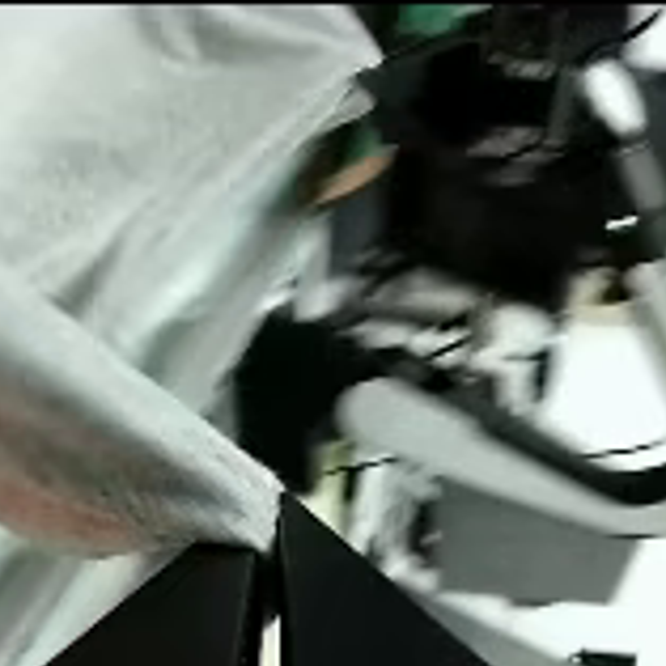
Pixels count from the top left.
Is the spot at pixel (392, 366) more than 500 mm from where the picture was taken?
Yes

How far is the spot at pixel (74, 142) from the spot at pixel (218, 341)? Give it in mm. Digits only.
257

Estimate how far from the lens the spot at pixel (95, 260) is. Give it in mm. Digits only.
544

